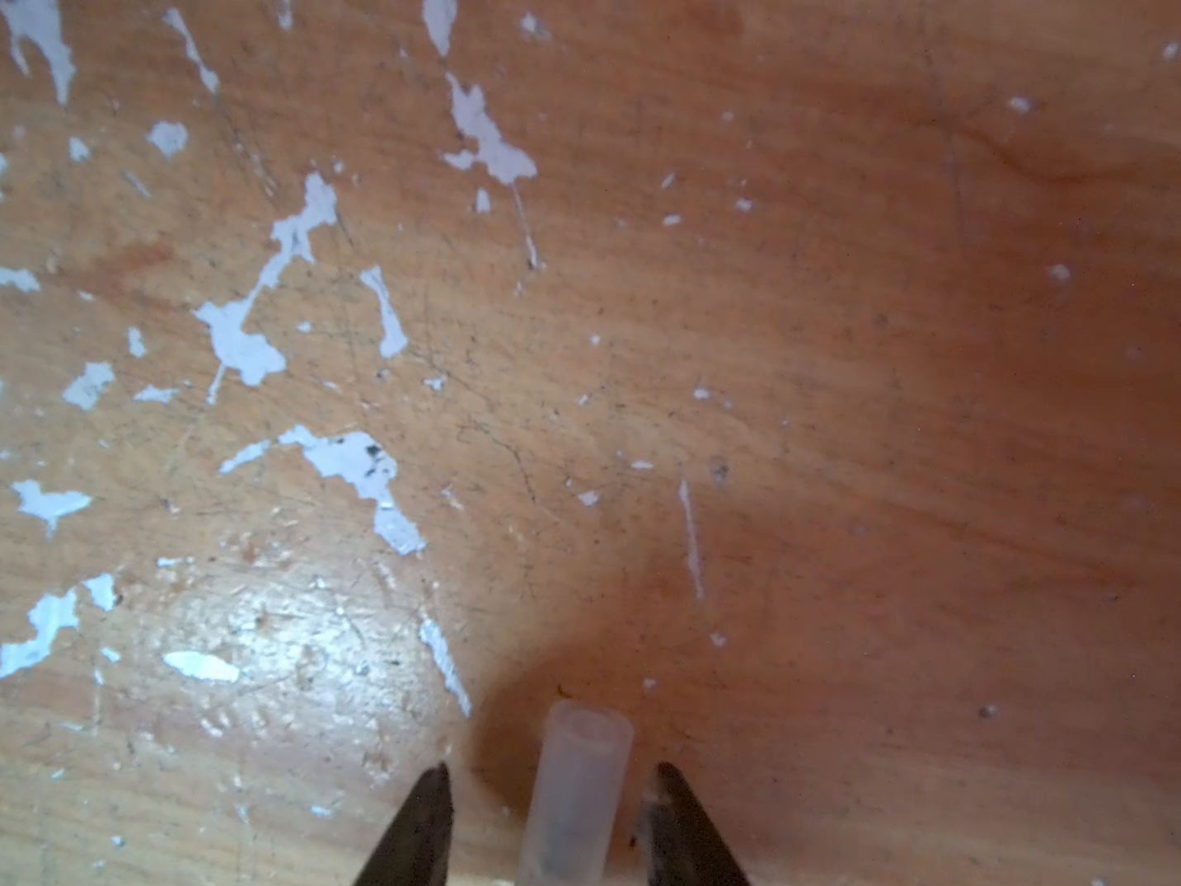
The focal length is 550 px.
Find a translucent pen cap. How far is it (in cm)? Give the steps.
Pixel: (569, 822)
Endpoints: (527, 818), (611, 837)
Apparent span = √((611 − 527)² + (837 − 818)²) = 86 px
True span ≈ 1.5 cm
Depth = focal length × true span / apparent span = 550 × 1.5 / 86 = 9.6 cm
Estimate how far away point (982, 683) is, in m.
0.103
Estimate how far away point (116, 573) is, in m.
0.106
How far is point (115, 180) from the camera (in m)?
0.099
